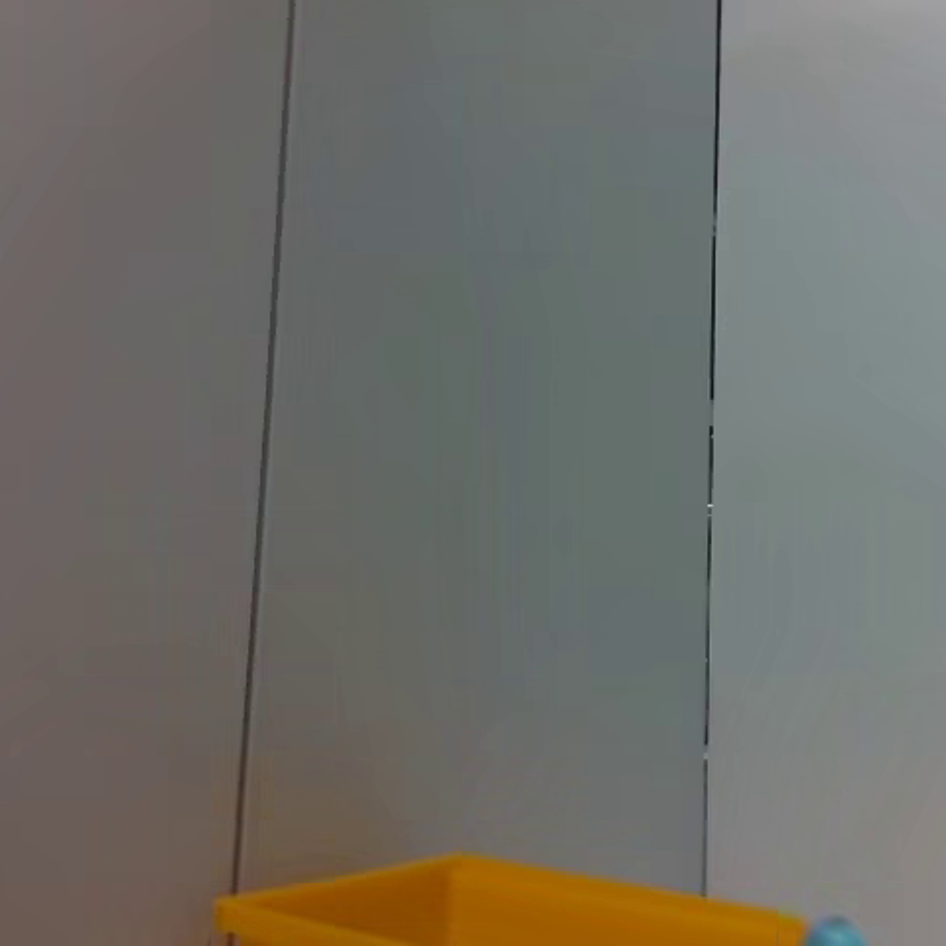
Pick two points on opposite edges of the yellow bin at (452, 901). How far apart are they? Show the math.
Physical size ≈ 19.5 cm
Edges: (221, 900), (706, 900)
Size in pixels = 706 - 221 = 485 px
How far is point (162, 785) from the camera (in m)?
0.48
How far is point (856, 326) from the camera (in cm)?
81.2
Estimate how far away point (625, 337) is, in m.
0.77
